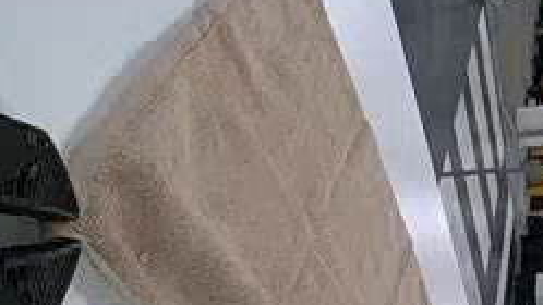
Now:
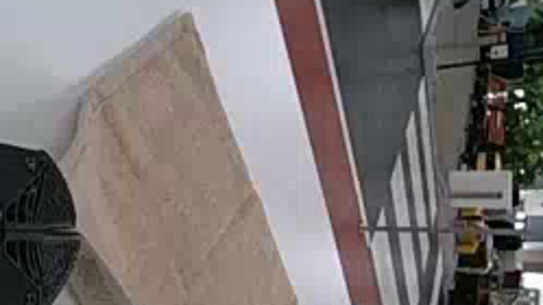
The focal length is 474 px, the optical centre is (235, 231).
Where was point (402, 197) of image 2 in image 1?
[467, 138]
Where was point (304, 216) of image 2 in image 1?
[404, 145]
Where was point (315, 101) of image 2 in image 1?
hidden
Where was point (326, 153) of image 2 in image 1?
hidden
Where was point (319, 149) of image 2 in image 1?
hidden
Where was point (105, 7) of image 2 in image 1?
out of view
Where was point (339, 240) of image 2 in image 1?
hidden
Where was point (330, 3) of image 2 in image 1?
out of view
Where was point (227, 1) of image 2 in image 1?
out of view
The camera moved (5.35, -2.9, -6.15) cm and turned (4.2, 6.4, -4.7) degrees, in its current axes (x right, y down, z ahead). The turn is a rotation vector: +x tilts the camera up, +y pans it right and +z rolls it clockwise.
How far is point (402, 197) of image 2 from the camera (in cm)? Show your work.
Match in image 1: (467, 138)
Lens distortion: small
Corrected for the turn = (467, 138) rotated by (-4.2, -6.4, 4.7) degrees = (408, 193)
Shift in x = 408 - 402 = 6 px, too small to triangulate
Depth by eye ≈ 532.8 cm
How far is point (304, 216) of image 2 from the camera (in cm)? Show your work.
Match in image 1: (404, 145)
Lens distortion: small
Corrected for the turn = (404, 145) rotated by (-4.2, -6.4, 4.7) degrees = (350, 194)
Shift in x = 350 - 304 = 46 px
Pixels from centre = 350 - 235 = 115 px
Depth = (focal length · move right - pixels from centre · move ahead) / shift = (474 · 5.35 - 115 · (-6.15)) / 46 = (2535.9 - (-707.25)) / 46 = 3243.15 / 46 = 70.5 cm
